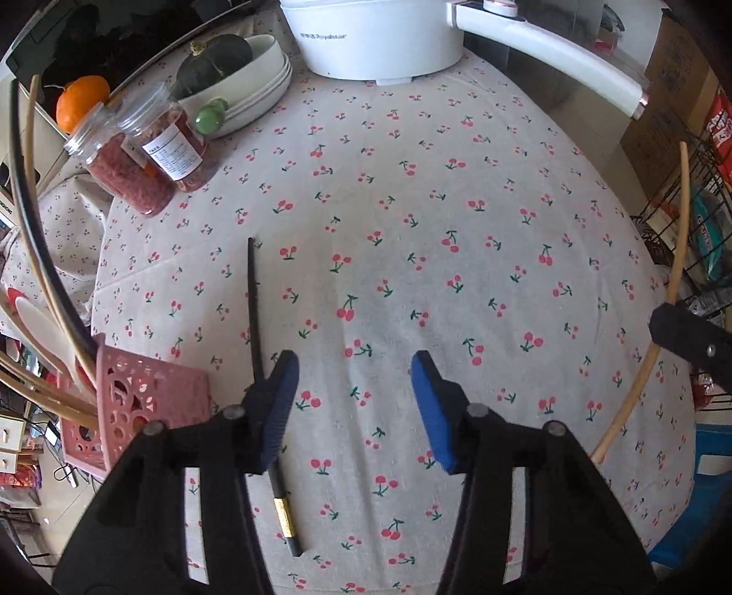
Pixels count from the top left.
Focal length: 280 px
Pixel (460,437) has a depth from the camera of 7.0cm.
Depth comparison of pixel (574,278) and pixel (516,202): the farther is pixel (516,202).
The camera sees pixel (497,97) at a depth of 23.4cm.
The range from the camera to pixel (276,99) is 26.6cm.
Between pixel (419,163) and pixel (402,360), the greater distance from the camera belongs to pixel (419,163).
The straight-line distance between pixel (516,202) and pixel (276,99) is 27.7cm.
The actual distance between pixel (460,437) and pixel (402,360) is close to 9.8cm.
